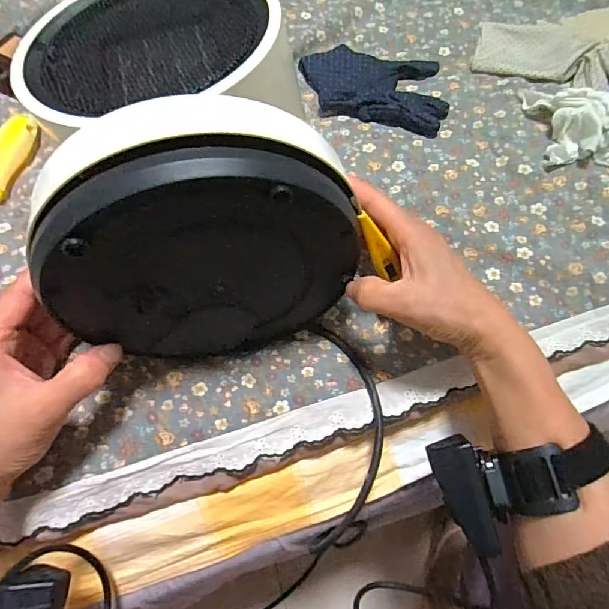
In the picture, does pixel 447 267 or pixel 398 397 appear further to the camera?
pixel 398 397

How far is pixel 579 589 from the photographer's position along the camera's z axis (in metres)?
0.229

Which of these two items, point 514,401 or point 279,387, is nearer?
point 514,401

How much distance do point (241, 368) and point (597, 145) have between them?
0.368m

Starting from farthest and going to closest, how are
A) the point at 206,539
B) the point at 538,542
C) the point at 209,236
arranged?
the point at 206,539, the point at 209,236, the point at 538,542

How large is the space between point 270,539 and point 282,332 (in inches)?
6.61

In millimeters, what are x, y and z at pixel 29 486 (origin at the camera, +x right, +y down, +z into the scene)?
(-186, 123, 333)

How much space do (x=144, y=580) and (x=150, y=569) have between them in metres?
0.011

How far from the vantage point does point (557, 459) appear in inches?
9.57

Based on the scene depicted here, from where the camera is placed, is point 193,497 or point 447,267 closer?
point 447,267

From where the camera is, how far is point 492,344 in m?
0.270

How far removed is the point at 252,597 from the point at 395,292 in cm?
67.9

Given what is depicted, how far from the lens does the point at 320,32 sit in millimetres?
483

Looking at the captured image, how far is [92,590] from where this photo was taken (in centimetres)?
36.2

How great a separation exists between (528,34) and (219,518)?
571mm

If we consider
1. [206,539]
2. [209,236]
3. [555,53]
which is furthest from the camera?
[555,53]

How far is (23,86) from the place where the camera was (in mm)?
316

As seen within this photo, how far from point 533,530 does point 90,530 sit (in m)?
0.299

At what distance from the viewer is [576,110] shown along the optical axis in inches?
14.37

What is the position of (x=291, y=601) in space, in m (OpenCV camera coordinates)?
(-0.015, 0.471, 0.742)

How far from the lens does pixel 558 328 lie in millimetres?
345

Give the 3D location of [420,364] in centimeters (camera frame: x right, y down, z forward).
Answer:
(9.4, 4.7, 34.6)

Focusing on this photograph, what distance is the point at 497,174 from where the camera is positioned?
382 mm
